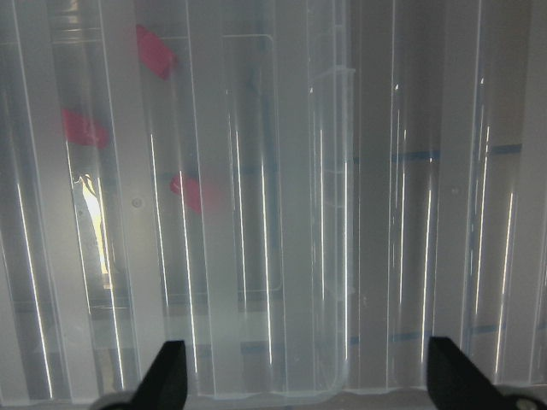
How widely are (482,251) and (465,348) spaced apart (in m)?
0.137

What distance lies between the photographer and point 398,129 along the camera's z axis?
0.478 metres

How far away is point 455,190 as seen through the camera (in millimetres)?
495

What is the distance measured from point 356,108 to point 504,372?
0.419 meters

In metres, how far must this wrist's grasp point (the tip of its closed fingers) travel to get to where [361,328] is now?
0.392

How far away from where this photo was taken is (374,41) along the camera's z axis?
0.458 metres

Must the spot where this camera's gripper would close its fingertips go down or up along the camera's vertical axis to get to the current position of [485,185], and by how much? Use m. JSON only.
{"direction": "up", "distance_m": 0.081}

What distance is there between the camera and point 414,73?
0.467 m

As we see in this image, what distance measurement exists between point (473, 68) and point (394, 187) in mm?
167

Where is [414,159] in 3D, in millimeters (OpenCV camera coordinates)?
(166, -53, 485)

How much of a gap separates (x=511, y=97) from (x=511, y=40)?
0.066 metres

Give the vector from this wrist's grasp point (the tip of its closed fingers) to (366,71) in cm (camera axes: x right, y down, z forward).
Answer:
(9.2, -21.4, 30.4)

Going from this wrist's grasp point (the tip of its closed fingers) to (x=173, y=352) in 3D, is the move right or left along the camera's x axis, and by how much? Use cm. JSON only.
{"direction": "left", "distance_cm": 4.6}

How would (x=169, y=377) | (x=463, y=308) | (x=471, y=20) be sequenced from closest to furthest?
(x=169, y=377) → (x=471, y=20) → (x=463, y=308)

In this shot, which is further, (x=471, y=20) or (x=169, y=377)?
(x=471, y=20)

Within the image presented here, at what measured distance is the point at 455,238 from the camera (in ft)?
1.662

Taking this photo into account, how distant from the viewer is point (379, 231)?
0.501 metres

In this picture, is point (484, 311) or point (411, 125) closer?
point (411, 125)

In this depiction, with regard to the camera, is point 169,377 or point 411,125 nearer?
point 169,377

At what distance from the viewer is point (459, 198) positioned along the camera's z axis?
49.7cm

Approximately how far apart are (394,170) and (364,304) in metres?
0.179

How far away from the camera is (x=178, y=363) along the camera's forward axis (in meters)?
0.134

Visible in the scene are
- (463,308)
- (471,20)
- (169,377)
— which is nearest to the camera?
(169,377)

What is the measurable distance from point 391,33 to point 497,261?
1.048 feet

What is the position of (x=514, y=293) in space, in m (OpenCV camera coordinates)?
(0.315, 0.121, 0.524)

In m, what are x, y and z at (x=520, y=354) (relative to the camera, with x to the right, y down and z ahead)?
(0.332, 0.209, 0.541)

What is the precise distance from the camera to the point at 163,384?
11.6 cm
